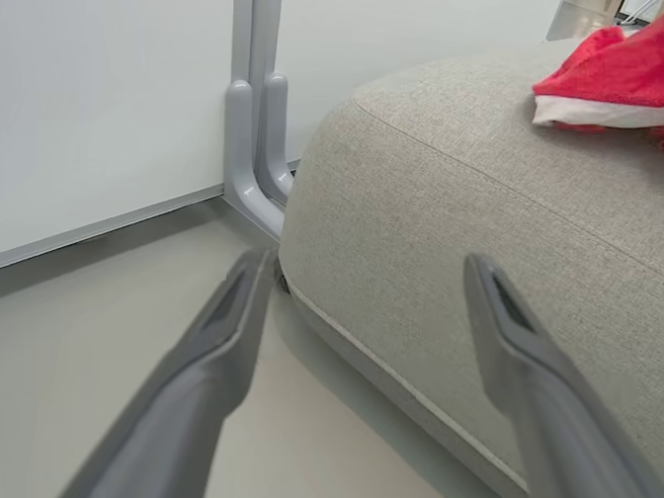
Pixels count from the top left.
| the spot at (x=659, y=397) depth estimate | 29.7cm |
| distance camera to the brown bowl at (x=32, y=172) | Not found |
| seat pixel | (x=609, y=296) |
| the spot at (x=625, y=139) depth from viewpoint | 37.7cm |
